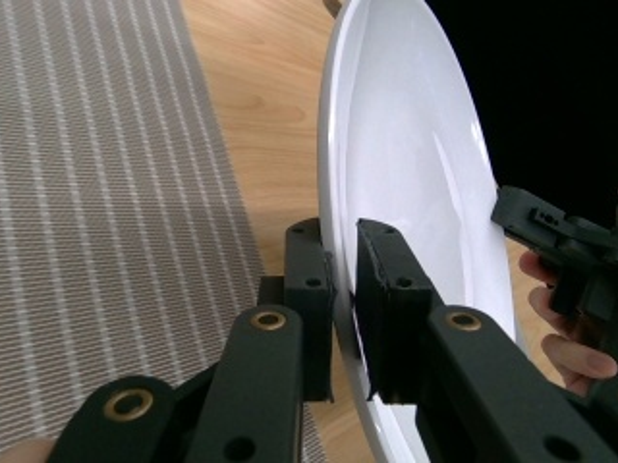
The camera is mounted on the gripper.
Query: which is deeper the point at (354, 307) or the point at (136, 332)
Result: point at (136, 332)
Query: How much distance separates the camera from the point at (522, 193), in inches?
Result: 9.6
Query: I'd like the distance from the camera to the point at (49, 238). I need it in inches.
Result: 6.3
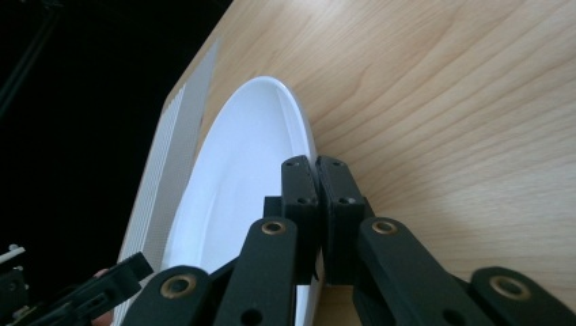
Query: which is deeper the point at (424, 224) or the point at (117, 296)
Result: point at (117, 296)
Query: How much distance separates the camera from the point at (408, 14), in inches?
Result: 6.1
Query: I'd like the distance from the camera to the point at (264, 238). I need it in inches.
Result: 2.6
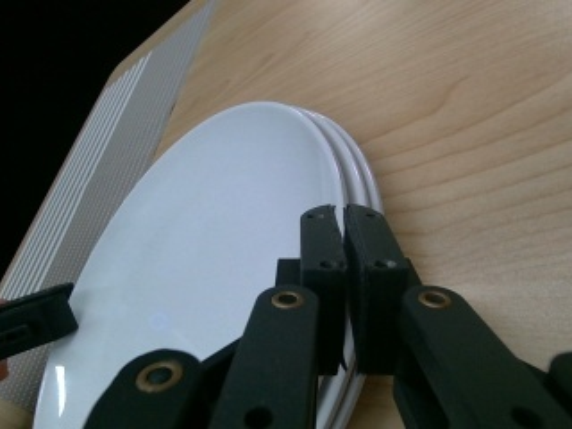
Query: which is deeper the point at (458, 79) or the point at (306, 256)
Result: point at (458, 79)
Query: How much distance separates the camera from the point at (361, 172), in inches?
Result: 5.3
Query: I'd like the distance from the camera to the point at (88, 288). I need it in inches.
Result: 9.4
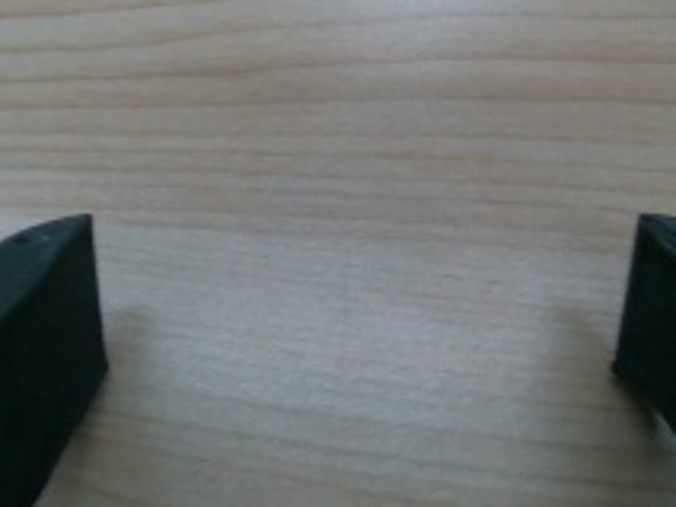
Query: which is deeper the point at (138, 49) or the point at (294, 345)
Result: point at (138, 49)
Query: How much distance separates the camera from the point at (33, 71), in inches?
Result: 4.9
Query: I'd like the distance from the camera to the point at (368, 390). I need it in inches.
Result: 4.1
